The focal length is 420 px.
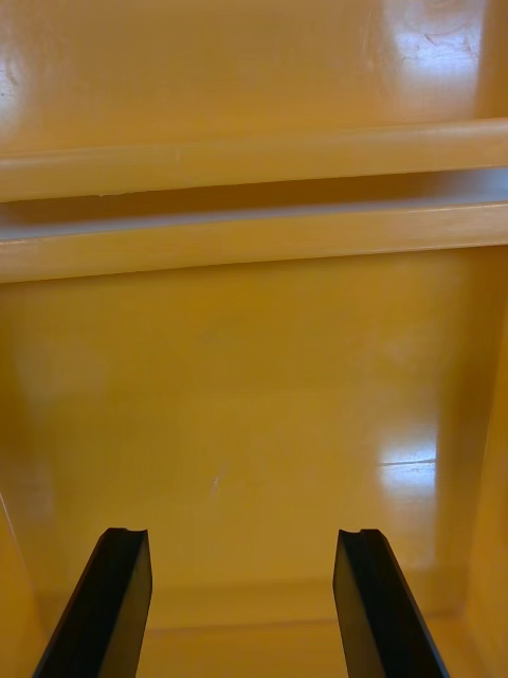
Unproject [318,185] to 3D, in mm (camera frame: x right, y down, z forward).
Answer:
(26, -54, 147)

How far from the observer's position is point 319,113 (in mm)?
189

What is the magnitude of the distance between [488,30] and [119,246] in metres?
0.184

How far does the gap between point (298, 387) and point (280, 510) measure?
8.8cm

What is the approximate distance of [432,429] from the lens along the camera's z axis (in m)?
0.249

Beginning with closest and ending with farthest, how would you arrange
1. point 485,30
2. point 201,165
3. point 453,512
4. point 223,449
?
1. point 201,165
2. point 485,30
3. point 223,449
4. point 453,512

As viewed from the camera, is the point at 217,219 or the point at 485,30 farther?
the point at 485,30

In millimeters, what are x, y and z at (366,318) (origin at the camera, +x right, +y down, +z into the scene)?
(65, -11, 224)

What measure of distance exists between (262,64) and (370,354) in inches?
5.96

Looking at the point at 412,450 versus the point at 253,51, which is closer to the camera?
the point at 253,51

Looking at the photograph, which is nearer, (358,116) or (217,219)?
(217,219)

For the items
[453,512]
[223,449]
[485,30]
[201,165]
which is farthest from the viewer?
[453,512]

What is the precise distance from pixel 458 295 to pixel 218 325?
0.128 meters

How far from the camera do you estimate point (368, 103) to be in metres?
0.188

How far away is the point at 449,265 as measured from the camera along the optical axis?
0.214 metres

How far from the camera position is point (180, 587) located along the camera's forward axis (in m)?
0.287

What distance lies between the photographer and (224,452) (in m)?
0.251

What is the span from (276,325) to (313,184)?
9.1cm

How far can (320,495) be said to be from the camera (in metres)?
0.264

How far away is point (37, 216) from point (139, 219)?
0.036m

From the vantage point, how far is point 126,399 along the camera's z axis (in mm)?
238

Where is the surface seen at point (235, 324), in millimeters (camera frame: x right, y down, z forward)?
(-5, -7, 223)

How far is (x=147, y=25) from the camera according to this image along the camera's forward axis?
0.176 meters
